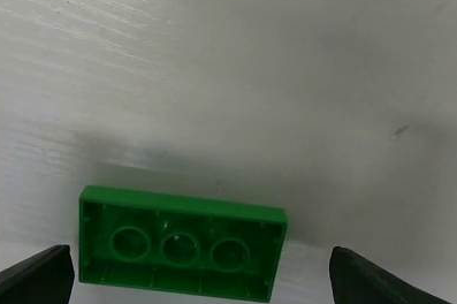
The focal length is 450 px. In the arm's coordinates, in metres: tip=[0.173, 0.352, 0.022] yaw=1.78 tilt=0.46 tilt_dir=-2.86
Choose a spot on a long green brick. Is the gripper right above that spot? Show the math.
Long green brick: at (182, 247)
Spot straight below the gripper: (199, 258)
Error right in the picture: about -0.006 m
Error up in the picture: about 0.004 m
Picture right, in the arm's axes = (cos(yaw), sin(yaw)) = (cos(1.78), sin(1.78)) = (-0.208, 0.978)
Picture up, in the arm's axes = (-sin(yaw), cos(yaw)) = (-0.978, -0.208)
Move = error right * picture right + error up * picture up = -0.006 * (-0.208, 0.978) + 0.004 * (-0.978, -0.208) = (-0.003, -0.007) m
Target = tip + move = (0.173, 0.352) + (-0.003, -0.007) = (0.170, 0.345) m
Distance to move = sqrt((-0.003)^2 + (-0.007)^2) = 0.008 m
Lined up (within 0.02 m)? 0.008 < 0.02, so yes
